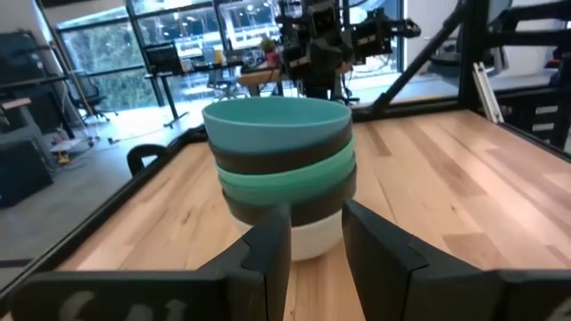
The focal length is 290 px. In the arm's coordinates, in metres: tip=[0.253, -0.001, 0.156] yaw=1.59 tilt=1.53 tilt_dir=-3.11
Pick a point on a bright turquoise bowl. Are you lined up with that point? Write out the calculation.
Bright turquoise bowl: at (256, 125)
Where the gripper would land if lowered straight down: below the picture
Error right in the picture ~ -0.037 m
Error up in the picture ~ 0.129 m
Picture right, in the arm's axes = (cos(yaw), sin(yaw)) = (cos(1.59), sin(1.59)) = (-0.019, 1.000)
Picture up, in the arm's axes = (-sin(yaw), cos(yaw)) = (-1.000, -0.019)
Move = error right * picture right + error up * picture up = -0.037 * (-0.019, 1.000) + 0.129 * (-1.000, -0.019) = (-0.128, -0.039) m
Goal = tip + move = (0.253, -0.001) + (-0.128, -0.039) = (0.125, -0.040) m
Distance to move = sqrt((-0.128)**2 + (-0.039)**2) = 0.134 m
Lined up (within 0.02 m)? 0.134 >= 0.02, so no
